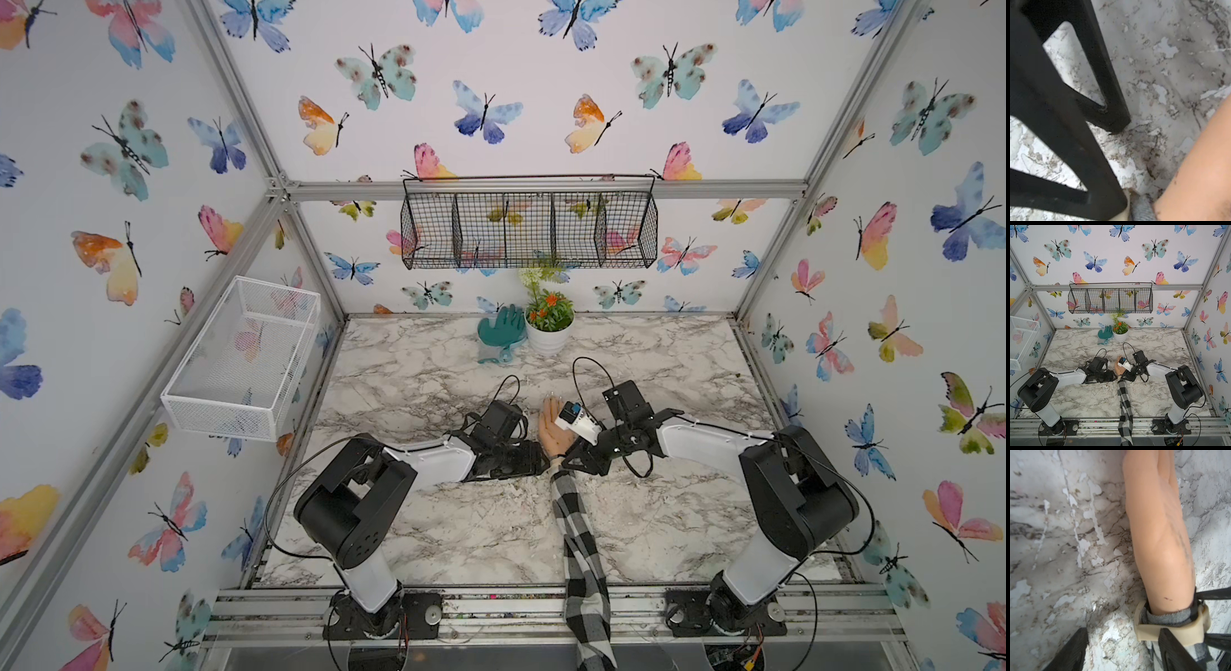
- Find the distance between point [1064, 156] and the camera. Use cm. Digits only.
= 8.6
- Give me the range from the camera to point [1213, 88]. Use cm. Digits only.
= 15.7
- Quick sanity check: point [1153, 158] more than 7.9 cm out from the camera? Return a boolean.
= True
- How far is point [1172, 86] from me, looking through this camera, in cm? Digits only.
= 16.7
